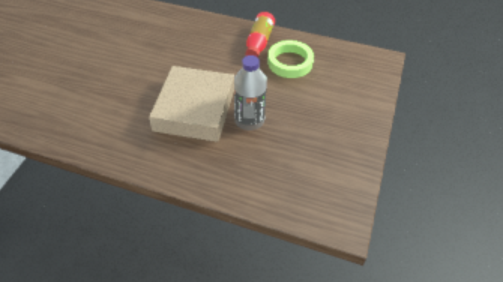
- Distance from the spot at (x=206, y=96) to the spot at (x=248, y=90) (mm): 119 millimeters
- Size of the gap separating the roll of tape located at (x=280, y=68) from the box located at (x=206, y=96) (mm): 102 millimeters
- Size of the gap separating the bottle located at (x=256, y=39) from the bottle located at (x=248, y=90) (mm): 141 millimeters
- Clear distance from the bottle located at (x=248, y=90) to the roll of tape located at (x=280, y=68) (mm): 116 millimeters
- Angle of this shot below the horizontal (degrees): 51 degrees
